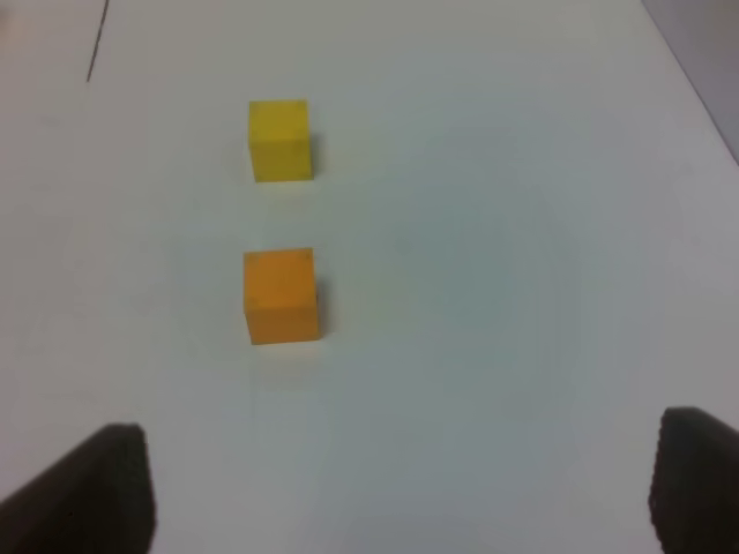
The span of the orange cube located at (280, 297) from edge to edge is 1.6 inches.
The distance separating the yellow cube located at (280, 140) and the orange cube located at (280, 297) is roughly 5.0 inches.
